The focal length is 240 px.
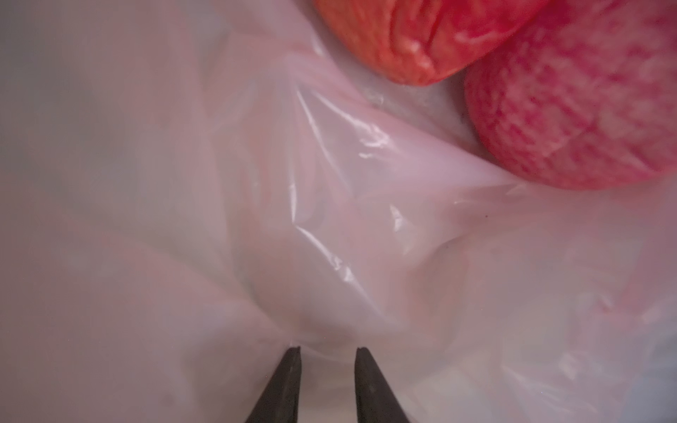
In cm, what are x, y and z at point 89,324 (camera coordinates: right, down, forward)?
(-8.0, 3.2, 7.8)

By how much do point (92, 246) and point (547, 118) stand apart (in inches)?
5.62

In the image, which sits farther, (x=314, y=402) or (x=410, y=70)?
(x=314, y=402)

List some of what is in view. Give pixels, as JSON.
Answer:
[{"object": "bag film", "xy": [330, 219]}]

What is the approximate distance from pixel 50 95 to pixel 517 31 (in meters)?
0.134

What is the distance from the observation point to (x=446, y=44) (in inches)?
2.39

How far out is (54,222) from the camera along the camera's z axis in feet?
0.240

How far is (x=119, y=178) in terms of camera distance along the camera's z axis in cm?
7.7

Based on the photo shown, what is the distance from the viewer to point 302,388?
0.098 metres

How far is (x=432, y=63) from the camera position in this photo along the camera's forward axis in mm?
65

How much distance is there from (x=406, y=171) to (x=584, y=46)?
0.158ft

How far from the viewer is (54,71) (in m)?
0.070

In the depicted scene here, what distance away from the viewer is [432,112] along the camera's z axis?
8.4cm

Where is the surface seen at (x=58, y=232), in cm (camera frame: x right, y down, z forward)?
(-8.5, 0.4, 7.4)

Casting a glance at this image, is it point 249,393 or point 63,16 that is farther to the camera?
point 249,393

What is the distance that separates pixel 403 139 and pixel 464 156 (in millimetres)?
26

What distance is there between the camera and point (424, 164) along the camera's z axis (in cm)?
8.2
